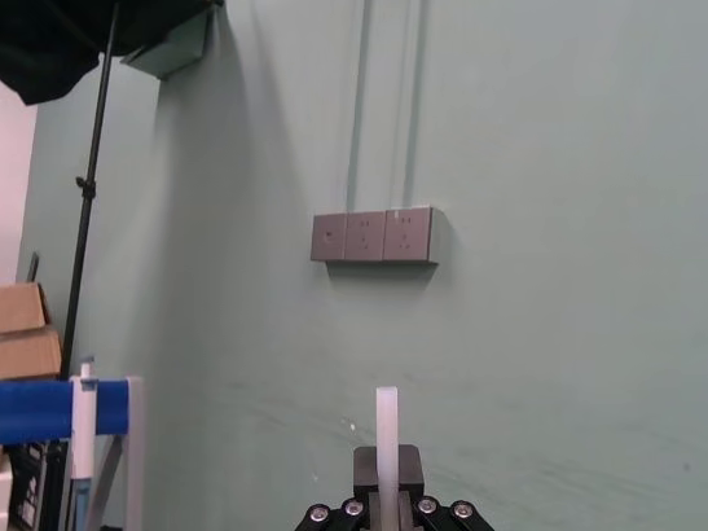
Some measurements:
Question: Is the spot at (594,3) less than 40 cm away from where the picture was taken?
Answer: No

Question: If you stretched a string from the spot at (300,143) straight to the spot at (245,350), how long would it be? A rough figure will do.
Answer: 46 cm

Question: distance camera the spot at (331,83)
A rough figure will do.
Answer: 103 cm

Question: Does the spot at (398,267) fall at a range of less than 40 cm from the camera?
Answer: No

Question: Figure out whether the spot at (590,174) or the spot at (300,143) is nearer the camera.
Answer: The spot at (590,174)

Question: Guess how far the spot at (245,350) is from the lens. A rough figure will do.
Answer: 111 cm

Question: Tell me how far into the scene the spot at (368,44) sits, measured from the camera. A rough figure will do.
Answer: 98 cm

